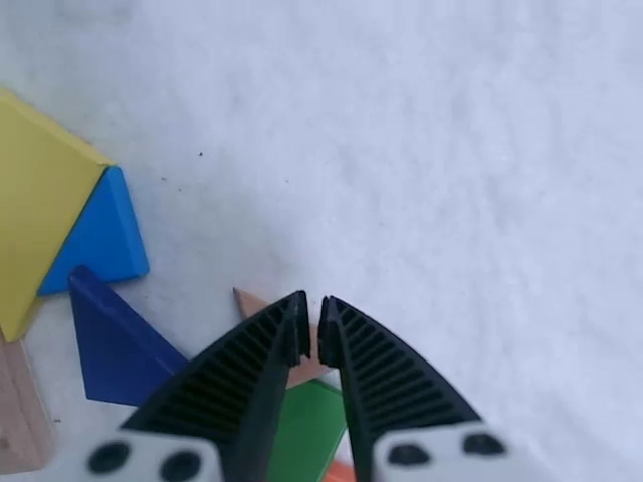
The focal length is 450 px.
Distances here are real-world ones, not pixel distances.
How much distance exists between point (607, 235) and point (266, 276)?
10.7 centimetres

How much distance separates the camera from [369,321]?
114mm

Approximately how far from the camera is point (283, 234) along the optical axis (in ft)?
0.473

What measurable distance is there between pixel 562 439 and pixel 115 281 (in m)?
0.154

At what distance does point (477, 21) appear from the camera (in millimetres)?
130

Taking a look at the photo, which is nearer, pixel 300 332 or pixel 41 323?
pixel 300 332

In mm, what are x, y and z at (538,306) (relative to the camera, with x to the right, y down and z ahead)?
(65, 21, 145)

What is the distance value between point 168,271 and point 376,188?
0.237 ft

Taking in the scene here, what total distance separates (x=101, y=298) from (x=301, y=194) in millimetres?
67

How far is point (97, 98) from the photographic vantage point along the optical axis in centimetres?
13.8

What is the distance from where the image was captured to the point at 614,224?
139mm

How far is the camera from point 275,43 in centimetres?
13.4

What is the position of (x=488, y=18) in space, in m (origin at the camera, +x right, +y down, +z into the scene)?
(0.045, -0.064, 0.130)

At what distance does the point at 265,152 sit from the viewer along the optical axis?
139 millimetres

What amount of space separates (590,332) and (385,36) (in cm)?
11.2

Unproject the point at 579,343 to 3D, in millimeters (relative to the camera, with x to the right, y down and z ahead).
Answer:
(79, 33, 146)

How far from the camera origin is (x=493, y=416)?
152mm

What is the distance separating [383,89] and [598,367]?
112 millimetres

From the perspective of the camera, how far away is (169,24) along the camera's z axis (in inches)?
5.26
